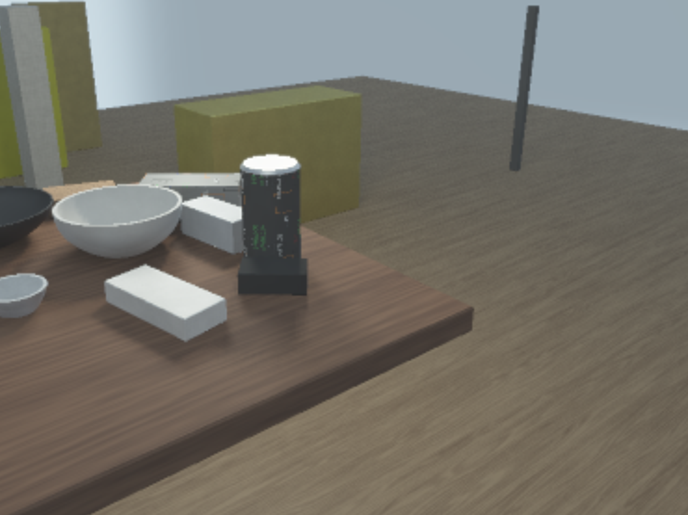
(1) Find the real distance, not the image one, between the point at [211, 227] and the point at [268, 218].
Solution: Approximately 12.4 cm
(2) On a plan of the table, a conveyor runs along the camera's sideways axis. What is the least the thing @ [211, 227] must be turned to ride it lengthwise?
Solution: Approximately 40 deg
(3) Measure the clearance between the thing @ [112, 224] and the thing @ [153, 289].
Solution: Approximately 4.8 cm
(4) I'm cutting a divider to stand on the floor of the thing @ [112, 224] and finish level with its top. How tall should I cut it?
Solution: Approximately 5.0 cm
